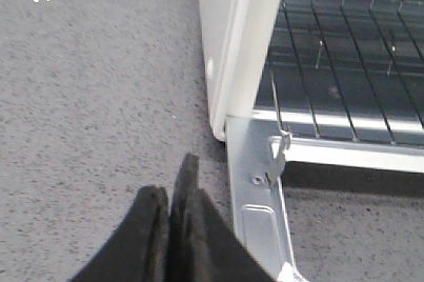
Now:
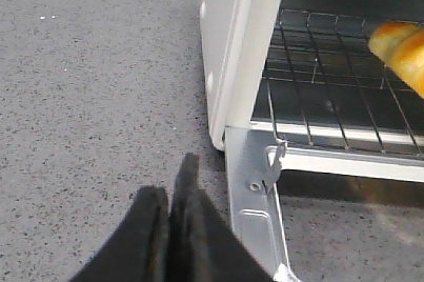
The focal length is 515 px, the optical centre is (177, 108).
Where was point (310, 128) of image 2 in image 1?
[316, 117]
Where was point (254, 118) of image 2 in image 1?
[256, 106]
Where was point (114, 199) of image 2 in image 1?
[111, 192]
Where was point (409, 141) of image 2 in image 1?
[420, 130]
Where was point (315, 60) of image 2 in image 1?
[320, 44]
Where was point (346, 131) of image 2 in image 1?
[354, 119]
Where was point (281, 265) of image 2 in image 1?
[286, 264]
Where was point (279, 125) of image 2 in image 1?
[283, 114]
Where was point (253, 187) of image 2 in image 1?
[255, 181]
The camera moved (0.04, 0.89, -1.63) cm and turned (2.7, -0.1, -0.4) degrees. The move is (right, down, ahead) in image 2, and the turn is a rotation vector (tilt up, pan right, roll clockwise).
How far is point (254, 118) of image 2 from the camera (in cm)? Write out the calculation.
Match in image 1: (256, 106)
Lens distortion: small
Corrected for the turn = (256, 106) rotated by (-2.7, 0.1, 0.4) degrees = (257, 131)
Parallax in y = 131 - 118 = 13 px
Pixels from centre = 131 - 108 = 23 px
Depth = (focal length × move down - pixels from centre × move ahead) / parallax = (515 × 0.89 - 23 × (-1.63)) / 13 = (458.35 - (-37.49)) / 13 = 495.84 / 13 = 38.1 cm
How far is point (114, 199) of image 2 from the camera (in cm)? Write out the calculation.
Match in image 1: (111, 192)
Lens distortion: small
Corrected for the turn = (111, 192) rotated by (-2.7, 0.1, 0.4) degrees = (111, 217)
Parallax in y = 217 - 199 = 18 px
Pixels from centre = 217 - 108 = 109 px
Depth = (focal length × move down - pixels from centre × move ahead) / parallax = (515 × 0.89 - 109 × (-1.63)) / 18 = (458.35 - (-177.67)) / 18 = 636.02 / 18 = 35.3 cm
